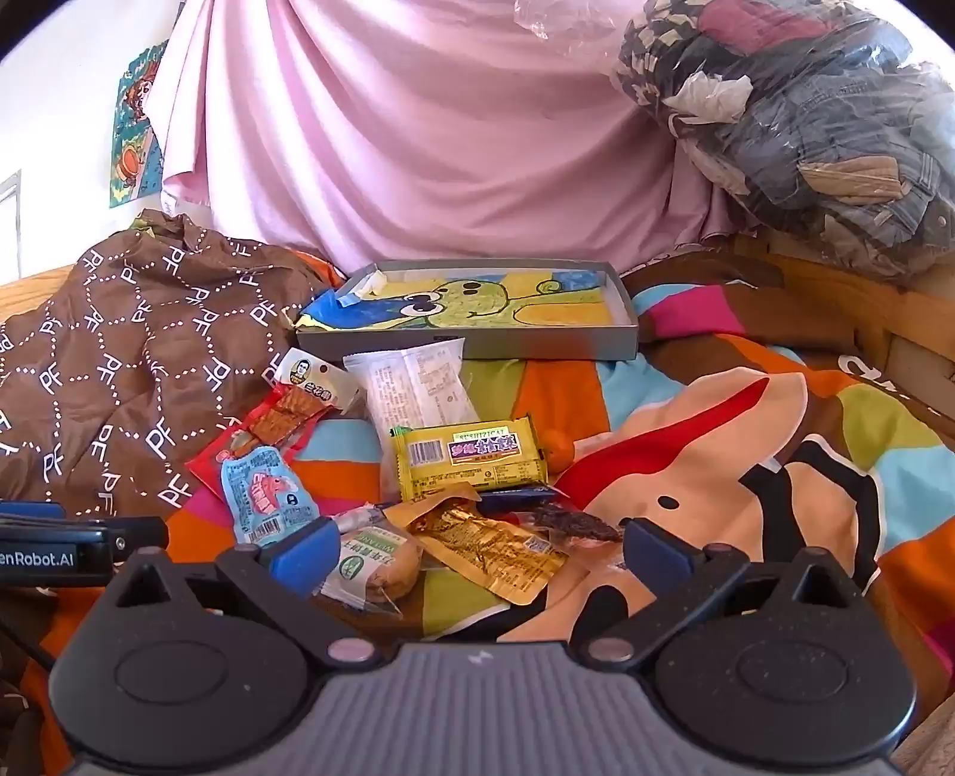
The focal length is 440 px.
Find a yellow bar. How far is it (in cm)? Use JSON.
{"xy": [472, 457], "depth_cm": 31.6}
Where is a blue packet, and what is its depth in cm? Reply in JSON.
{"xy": [267, 493], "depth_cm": 29.4}
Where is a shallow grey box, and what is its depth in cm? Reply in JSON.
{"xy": [478, 347], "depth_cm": 40.9}
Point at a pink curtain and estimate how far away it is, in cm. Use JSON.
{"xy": [418, 132], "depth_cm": 57.2}
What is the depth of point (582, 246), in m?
0.611
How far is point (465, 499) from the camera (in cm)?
27.3
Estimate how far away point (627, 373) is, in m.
0.395
